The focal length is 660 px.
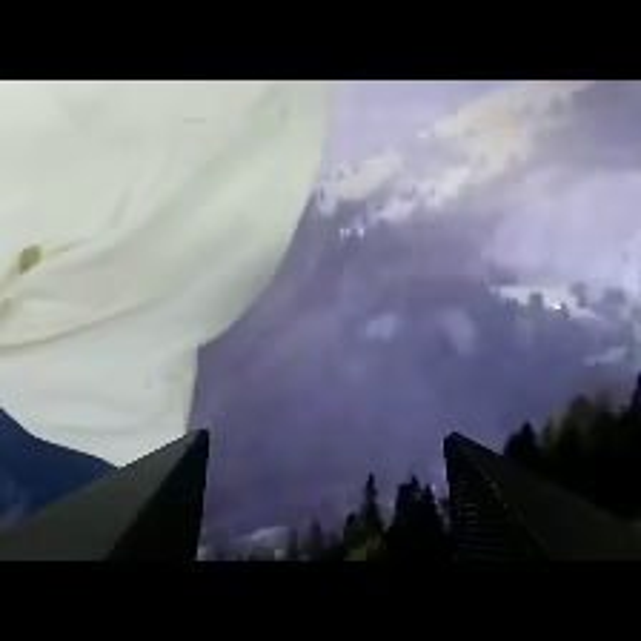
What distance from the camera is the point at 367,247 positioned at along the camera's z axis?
42.9cm

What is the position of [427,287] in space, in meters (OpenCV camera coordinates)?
(0.093, -0.043, 0.414)

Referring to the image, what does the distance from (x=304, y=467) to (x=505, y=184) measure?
8.61 inches

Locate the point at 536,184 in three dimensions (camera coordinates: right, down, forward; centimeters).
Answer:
(15.8, -10.6, 40.5)

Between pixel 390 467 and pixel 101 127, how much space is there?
0.287 metres

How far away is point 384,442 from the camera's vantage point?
1.342 ft

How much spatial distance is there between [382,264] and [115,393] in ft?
0.631

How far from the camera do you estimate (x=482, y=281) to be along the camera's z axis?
0.405 meters

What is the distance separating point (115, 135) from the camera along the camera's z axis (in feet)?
1.406

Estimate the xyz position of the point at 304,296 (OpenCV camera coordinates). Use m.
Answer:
(0.016, -0.040, 0.435)

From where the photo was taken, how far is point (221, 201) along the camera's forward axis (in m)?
0.430

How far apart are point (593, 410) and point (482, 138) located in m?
0.183

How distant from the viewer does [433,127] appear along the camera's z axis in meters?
0.429

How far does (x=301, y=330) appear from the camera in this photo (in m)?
0.433

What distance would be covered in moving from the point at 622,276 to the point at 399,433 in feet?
0.519

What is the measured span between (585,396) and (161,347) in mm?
260

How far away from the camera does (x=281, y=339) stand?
438 millimetres

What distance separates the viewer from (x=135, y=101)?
42.8cm
